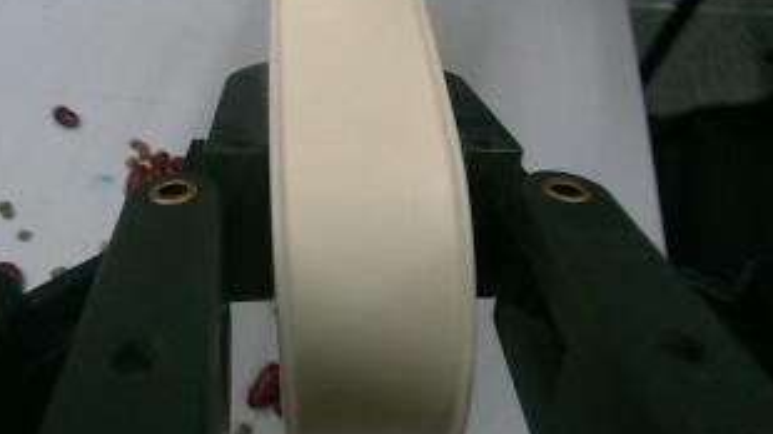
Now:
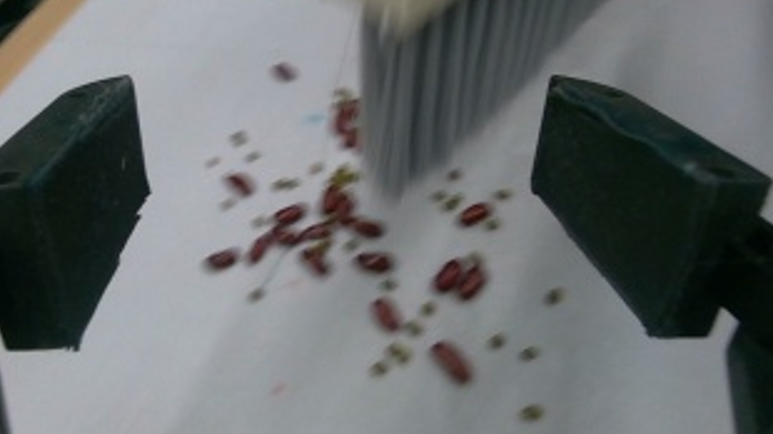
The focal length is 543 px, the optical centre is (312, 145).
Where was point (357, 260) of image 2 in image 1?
hidden
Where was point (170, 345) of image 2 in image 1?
out of view
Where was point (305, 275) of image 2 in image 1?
hidden
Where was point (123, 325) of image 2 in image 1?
out of view
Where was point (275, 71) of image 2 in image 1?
[52, 117]
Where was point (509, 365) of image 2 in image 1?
out of view
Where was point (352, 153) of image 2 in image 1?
hidden
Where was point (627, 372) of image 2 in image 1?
out of view
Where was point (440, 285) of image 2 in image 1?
[253, 399]
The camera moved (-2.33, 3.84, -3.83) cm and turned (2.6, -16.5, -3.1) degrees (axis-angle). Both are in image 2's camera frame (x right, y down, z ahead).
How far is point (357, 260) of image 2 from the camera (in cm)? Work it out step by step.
In image 1: hidden, so can't triangulate
Depth by eye ~ 23.2 cm
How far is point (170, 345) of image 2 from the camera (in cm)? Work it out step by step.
In image 1: out of view, so can't triangulate
Depth by eye ~ 23.7 cm
